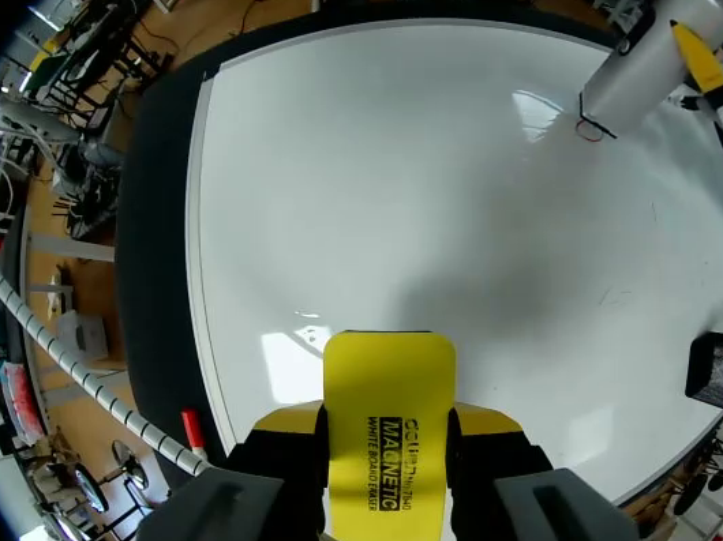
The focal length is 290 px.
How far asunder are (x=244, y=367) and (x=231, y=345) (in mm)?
21

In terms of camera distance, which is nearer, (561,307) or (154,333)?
(561,307)

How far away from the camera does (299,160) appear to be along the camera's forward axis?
0.709 ft

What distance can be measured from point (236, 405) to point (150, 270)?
157mm

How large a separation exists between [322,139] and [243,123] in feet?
0.283

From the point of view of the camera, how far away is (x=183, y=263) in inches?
8.86

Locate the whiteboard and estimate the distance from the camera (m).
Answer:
(463, 209), 0.197 m

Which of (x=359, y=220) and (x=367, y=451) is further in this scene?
(x=359, y=220)

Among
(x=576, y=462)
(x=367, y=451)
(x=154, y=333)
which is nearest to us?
(x=367, y=451)

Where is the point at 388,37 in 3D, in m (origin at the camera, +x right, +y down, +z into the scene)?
(0.020, -0.237, 0.220)

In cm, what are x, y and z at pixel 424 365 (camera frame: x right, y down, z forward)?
(2.2, 3.3, 9.4)

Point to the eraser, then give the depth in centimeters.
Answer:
(388,440), 8.7 centimeters

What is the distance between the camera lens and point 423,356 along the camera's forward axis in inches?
3.75

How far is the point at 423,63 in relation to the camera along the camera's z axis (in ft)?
0.696

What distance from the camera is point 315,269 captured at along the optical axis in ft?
0.677

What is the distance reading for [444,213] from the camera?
0.652 ft

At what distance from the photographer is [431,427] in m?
0.087

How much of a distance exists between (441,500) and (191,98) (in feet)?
1.318

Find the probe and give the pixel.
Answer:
(629, 74)

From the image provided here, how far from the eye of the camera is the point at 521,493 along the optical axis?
4.0 centimetres
